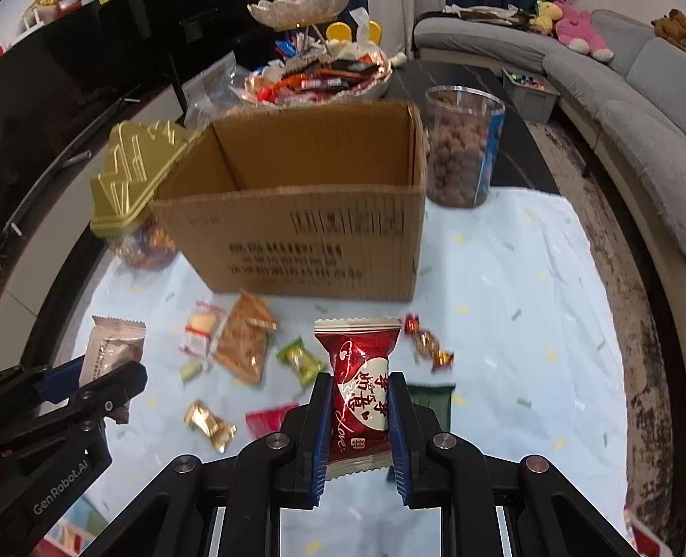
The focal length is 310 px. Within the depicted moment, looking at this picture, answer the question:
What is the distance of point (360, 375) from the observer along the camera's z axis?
109 millimetres

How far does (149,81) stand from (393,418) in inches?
80.36

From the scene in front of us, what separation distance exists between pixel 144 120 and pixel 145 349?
1.413 meters

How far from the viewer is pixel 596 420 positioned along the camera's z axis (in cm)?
20.5

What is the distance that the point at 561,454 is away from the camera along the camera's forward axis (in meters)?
0.198

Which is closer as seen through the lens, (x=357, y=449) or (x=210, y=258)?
(x=357, y=449)

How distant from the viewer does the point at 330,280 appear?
0.963 ft

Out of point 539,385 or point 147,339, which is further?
point 147,339

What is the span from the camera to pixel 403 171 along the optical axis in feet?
1.121

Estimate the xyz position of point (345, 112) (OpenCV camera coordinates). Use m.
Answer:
(0.000, -0.172, 0.290)

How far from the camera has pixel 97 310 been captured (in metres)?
0.369

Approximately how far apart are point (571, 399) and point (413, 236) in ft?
0.733

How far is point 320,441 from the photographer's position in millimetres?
75

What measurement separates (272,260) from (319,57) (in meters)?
0.532

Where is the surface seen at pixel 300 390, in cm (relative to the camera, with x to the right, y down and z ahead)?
(-4.0, 10.4, 27.6)

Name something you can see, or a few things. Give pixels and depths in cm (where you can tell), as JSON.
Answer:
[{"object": "orange packet", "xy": [247, 338], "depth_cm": 27.8}, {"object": "grey sofa", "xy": [683, 152]}, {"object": "green candy", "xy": [300, 358], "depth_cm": 28.1}, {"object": "red heart-print packet", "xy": [359, 389], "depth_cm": 10.7}]

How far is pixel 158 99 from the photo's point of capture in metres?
1.201
